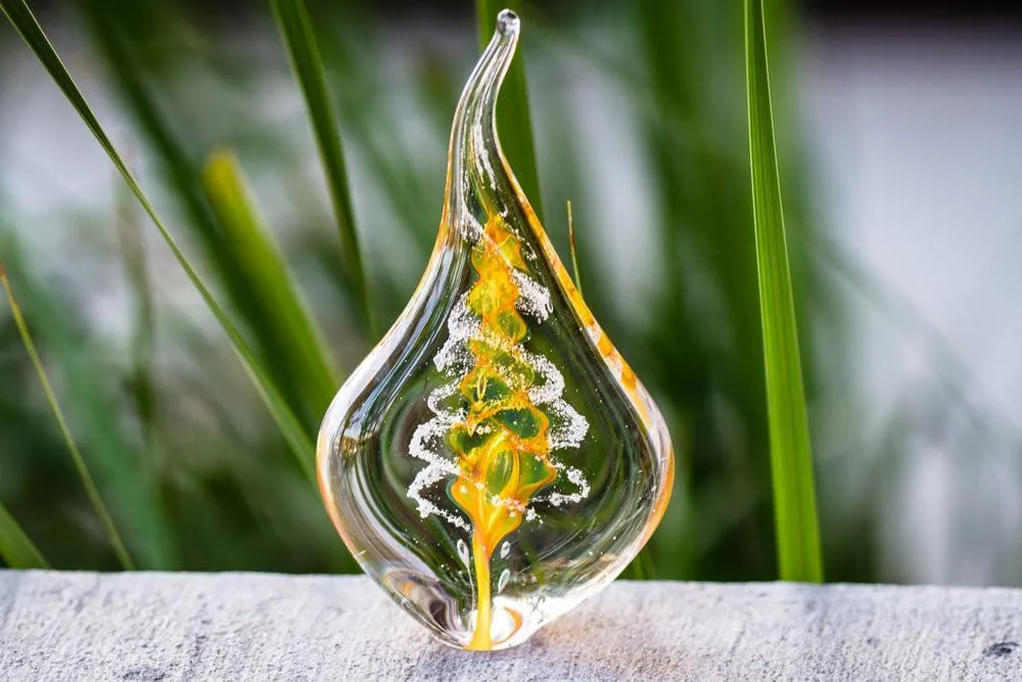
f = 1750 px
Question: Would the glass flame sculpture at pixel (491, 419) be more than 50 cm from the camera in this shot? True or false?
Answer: false

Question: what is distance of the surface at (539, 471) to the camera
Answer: 41.2 cm

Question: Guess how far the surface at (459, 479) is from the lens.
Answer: 41.2 cm

